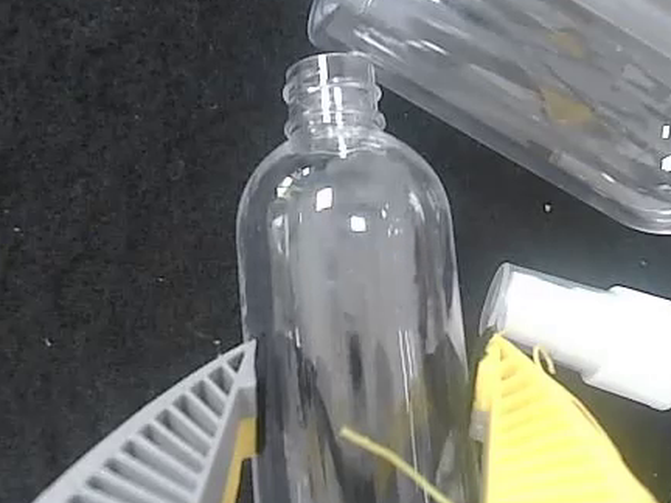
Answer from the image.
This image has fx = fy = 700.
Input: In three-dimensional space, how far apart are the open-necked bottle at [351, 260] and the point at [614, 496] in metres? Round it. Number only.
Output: 0.06
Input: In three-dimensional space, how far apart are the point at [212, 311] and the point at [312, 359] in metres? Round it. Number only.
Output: 0.04
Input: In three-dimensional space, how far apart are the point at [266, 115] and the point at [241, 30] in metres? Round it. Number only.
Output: 0.02
